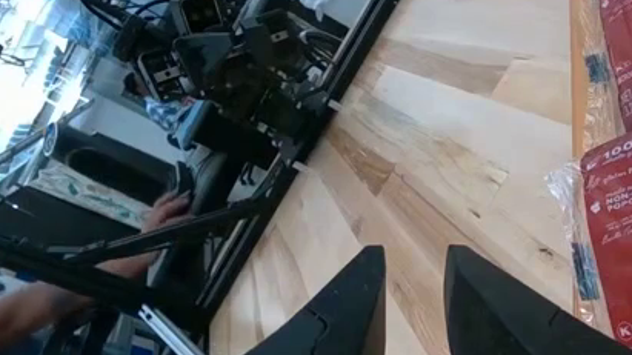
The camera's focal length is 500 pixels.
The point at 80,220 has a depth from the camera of 381 centimeters.
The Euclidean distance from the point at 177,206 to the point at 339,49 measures 57 centimeters.
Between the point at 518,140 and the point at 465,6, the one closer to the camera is the point at 518,140.
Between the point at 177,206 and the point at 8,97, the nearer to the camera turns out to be the point at 177,206.
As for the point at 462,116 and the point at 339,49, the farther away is the point at 339,49.
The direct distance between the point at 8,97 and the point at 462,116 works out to 448 centimeters.
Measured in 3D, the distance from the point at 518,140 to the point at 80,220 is 393 centimeters.
